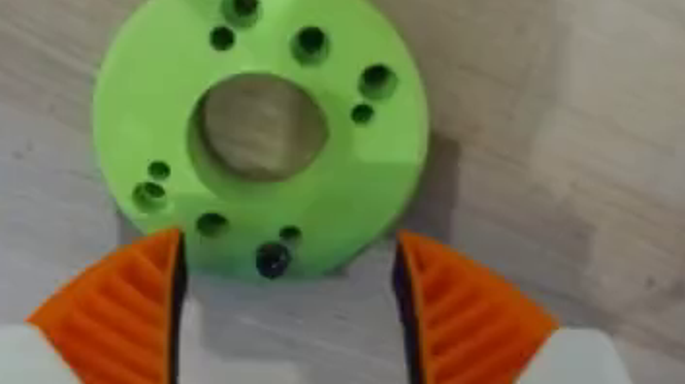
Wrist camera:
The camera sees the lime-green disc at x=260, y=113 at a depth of 20 cm.
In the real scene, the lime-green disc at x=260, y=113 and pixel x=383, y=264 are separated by 6 cm, point to point.
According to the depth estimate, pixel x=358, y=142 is 19 cm from the camera.
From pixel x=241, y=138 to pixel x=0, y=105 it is 7 cm.
